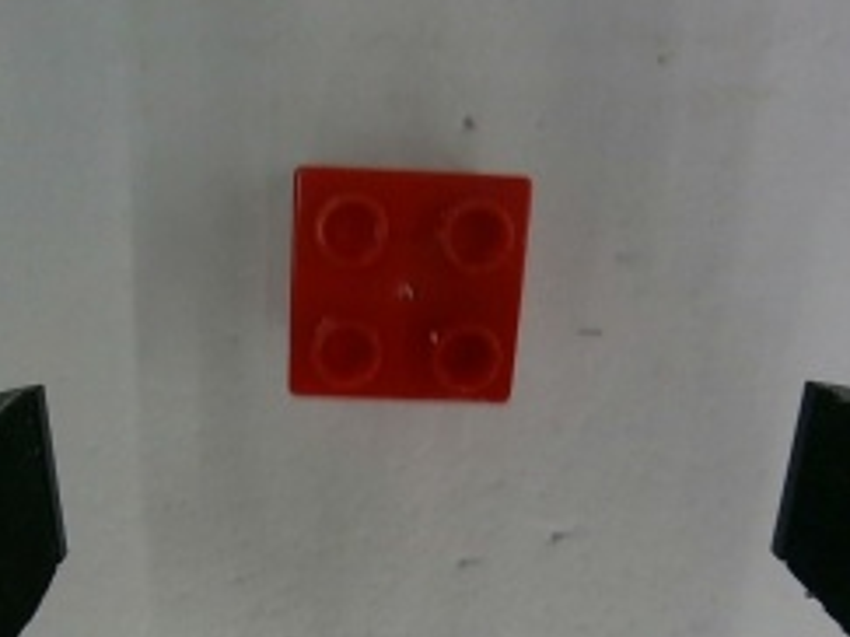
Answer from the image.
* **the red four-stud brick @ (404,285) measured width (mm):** 30
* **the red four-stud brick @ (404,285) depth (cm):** 10
